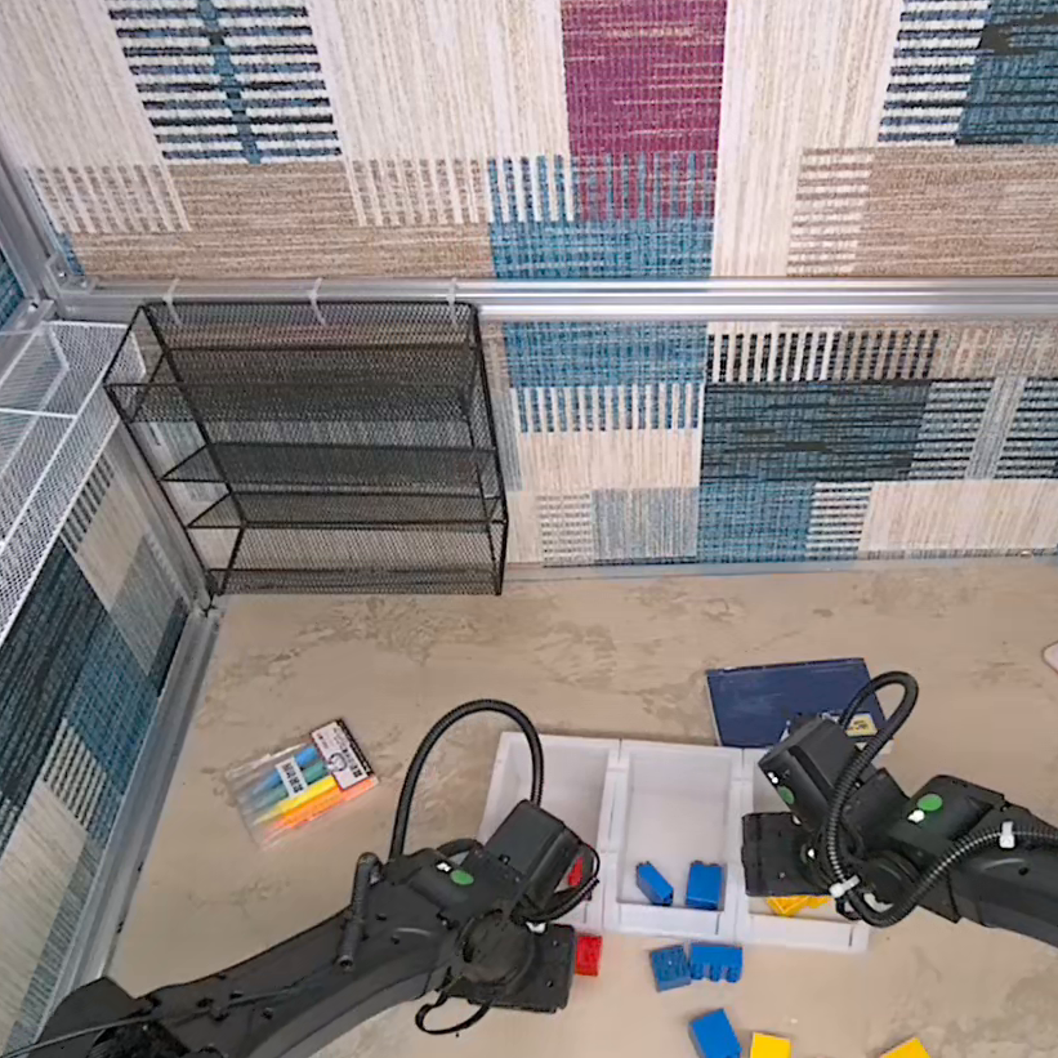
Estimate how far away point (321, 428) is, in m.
1.100
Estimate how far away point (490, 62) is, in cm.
80.3
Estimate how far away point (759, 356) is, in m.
1.048
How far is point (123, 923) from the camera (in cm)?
96.4
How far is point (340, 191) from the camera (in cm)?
88.5
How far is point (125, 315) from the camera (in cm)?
91.9
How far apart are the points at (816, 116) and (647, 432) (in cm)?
36.7
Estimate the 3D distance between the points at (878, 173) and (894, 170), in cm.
1.5
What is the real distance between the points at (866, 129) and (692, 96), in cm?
15.7
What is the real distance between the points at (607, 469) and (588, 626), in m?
0.187
